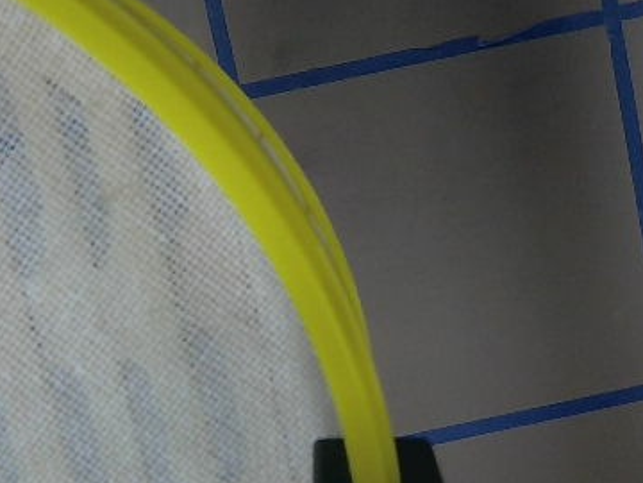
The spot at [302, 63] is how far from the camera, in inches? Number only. 19.5
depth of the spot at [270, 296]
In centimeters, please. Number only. 15.3
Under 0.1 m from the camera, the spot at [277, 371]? no
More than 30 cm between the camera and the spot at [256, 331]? no
